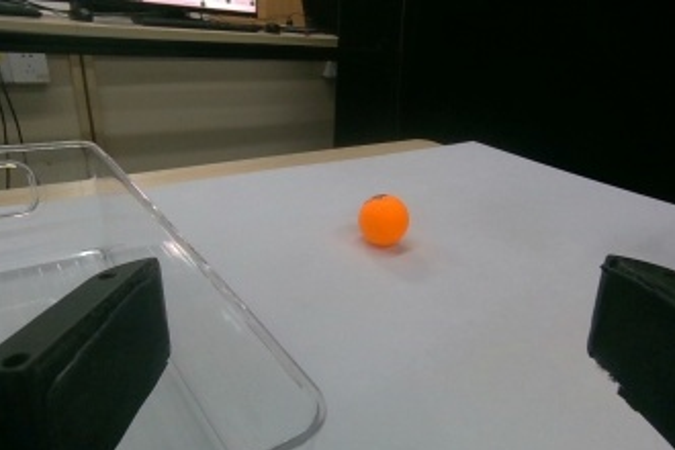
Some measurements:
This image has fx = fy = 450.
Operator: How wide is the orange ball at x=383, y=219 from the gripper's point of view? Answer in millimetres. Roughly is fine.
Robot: 38 mm
